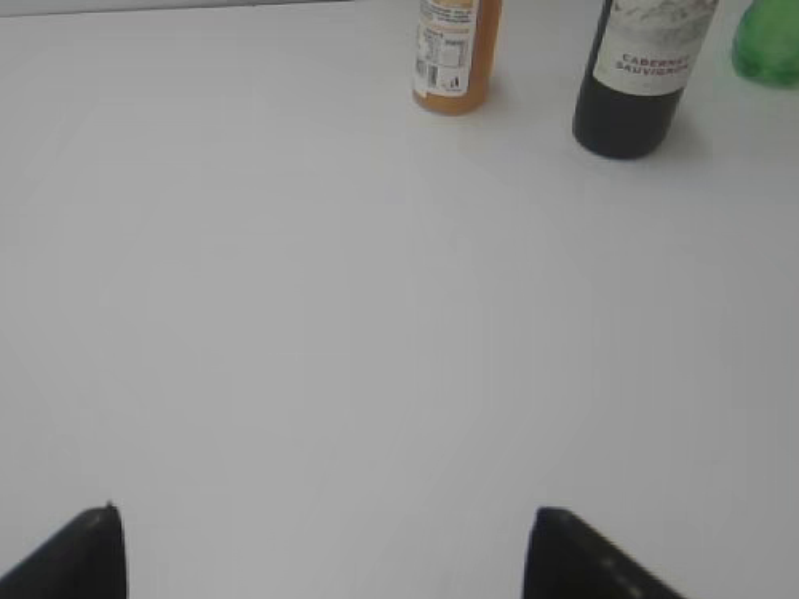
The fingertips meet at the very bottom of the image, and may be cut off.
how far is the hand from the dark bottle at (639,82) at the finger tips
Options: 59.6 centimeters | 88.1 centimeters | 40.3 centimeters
40.3 centimeters

